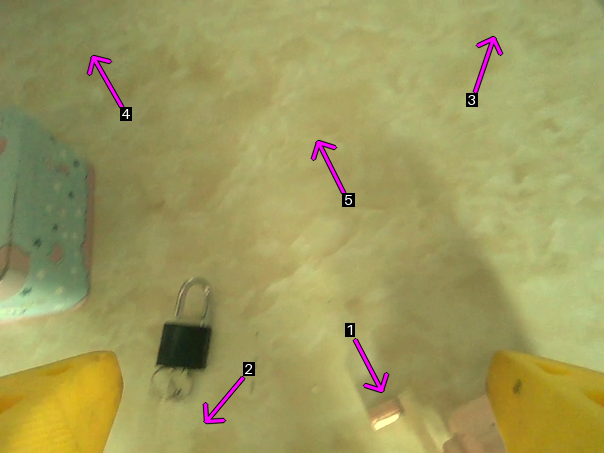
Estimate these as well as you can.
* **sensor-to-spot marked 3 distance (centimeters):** 30.3
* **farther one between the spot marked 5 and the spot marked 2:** spot marked 5
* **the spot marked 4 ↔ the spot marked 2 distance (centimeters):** 34.6
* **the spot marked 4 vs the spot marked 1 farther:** spot marked 4
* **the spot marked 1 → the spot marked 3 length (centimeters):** 28.9
